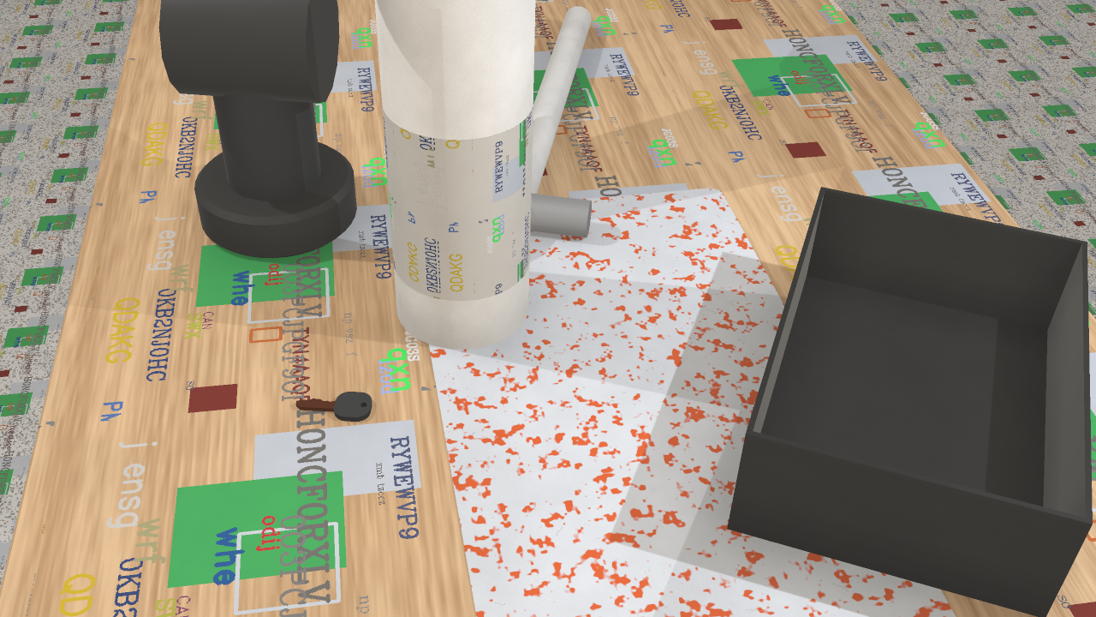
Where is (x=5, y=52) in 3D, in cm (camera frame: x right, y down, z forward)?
(-133.5, -62.9, 285.4)

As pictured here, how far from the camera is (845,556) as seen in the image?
61.5 cm

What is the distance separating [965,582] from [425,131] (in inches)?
14.68

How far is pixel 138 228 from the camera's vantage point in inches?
32.79

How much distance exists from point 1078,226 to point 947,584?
6.681 ft

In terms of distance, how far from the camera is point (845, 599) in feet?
1.968

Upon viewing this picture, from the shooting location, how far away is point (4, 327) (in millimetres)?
2067

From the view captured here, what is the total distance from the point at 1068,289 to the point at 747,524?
10.87 inches

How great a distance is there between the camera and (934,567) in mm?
598

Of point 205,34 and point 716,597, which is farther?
point 205,34

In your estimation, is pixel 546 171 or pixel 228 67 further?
pixel 546 171

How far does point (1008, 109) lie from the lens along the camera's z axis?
2.778 m

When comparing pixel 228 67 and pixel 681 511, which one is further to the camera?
pixel 228 67

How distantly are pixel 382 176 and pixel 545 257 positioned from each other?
0.160 meters

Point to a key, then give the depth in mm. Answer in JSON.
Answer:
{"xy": [342, 406], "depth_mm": 694}

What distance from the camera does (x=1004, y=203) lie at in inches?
97.02

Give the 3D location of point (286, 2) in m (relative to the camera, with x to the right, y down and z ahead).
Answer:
(-0.161, -0.189, 0.715)

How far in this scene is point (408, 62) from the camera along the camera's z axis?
619 mm
